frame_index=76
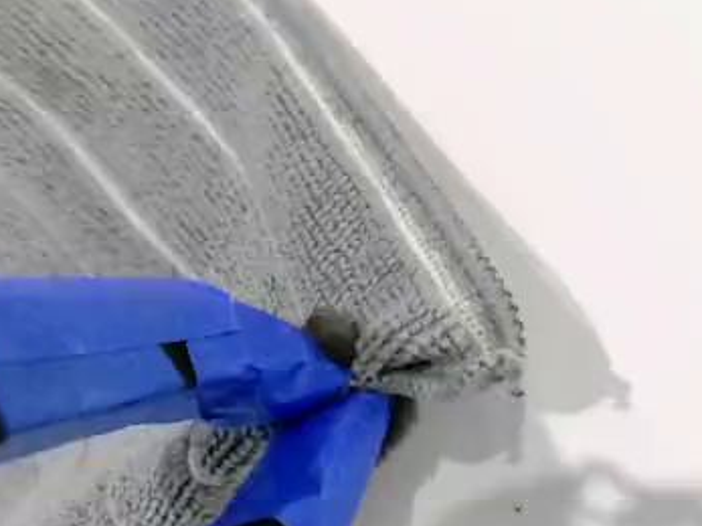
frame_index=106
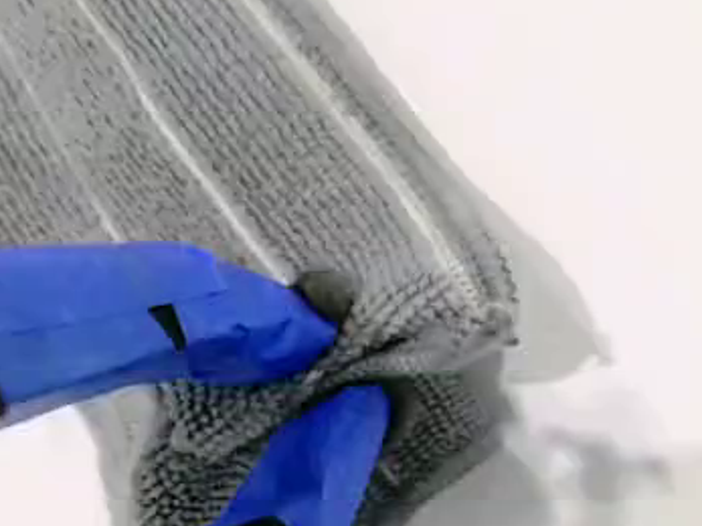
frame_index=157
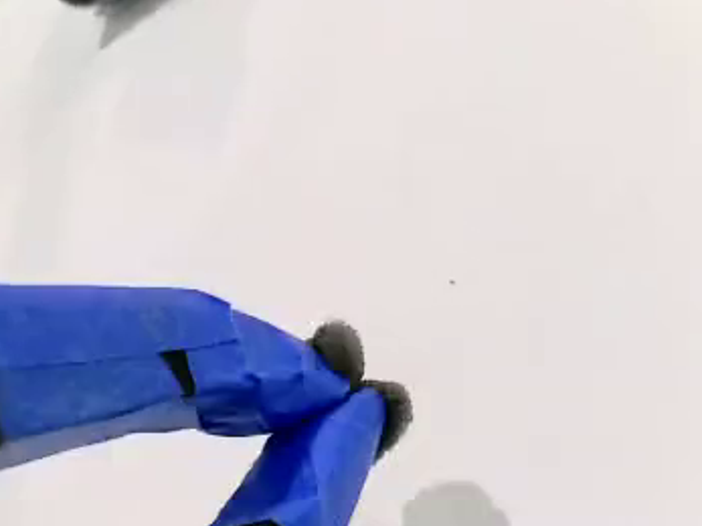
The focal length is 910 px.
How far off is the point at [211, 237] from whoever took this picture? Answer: About 242 mm
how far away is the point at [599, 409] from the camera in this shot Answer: About 144 mm
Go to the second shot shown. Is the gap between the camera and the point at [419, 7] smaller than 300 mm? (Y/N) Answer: Y
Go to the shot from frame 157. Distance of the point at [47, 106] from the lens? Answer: About 357 mm
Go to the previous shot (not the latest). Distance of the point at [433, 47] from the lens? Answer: About 165 mm
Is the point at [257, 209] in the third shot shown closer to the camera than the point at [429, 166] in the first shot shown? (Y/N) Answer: N
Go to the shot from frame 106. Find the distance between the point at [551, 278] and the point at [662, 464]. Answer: About 38 mm
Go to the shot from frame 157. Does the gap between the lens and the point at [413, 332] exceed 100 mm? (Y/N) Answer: Y
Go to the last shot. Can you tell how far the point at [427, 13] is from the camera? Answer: About 221 mm
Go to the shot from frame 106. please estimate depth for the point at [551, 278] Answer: About 158 mm
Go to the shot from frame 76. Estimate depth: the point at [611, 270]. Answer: About 149 mm
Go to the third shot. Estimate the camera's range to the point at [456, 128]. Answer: About 197 mm
